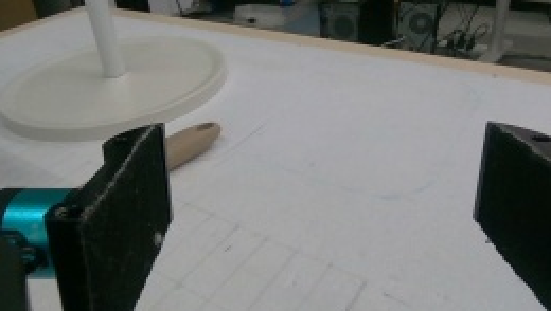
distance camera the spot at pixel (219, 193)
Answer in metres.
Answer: Approximately 0.285 m
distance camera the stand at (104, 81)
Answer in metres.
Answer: Approximately 0.420 m
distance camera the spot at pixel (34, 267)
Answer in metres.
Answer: Approximately 0.073 m
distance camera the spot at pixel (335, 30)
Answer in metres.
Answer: Approximately 1.717 m
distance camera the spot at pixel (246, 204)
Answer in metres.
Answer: Approximately 0.274 m
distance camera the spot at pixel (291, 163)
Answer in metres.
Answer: Approximately 0.305 m
